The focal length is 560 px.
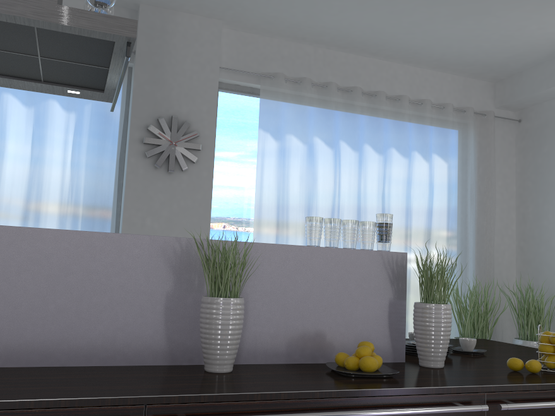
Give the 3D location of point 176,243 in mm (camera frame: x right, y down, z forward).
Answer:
(-360, 128, 1999)

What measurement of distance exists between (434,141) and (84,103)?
358 centimetres

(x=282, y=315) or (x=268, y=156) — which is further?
(x=268, y=156)

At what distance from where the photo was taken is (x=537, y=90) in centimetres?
587

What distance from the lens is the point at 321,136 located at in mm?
5554

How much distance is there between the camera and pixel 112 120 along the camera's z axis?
482 centimetres

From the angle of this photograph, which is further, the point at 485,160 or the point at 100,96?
the point at 485,160

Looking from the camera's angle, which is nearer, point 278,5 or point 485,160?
point 278,5

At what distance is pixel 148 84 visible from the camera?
491 cm

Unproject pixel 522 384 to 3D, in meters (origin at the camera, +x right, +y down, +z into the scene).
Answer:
(0.83, 0.60, 1.90)

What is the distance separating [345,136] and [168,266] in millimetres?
3942

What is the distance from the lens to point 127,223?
4.74 metres

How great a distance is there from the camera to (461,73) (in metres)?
6.23

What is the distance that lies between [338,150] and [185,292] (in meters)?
3.84

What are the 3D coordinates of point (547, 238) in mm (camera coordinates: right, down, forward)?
(2875, 330, 5955)

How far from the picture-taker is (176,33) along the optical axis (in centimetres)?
504

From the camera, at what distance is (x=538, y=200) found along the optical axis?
20.1ft

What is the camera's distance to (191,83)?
505 centimetres

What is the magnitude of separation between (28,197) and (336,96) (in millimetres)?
3002

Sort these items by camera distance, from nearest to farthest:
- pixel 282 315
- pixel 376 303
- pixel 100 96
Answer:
pixel 282 315 → pixel 376 303 → pixel 100 96

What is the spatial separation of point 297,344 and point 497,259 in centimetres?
478

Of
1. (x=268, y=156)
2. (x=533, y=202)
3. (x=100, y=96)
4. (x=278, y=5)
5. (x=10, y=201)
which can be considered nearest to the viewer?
(x=100, y=96)

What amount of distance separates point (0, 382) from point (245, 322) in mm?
829
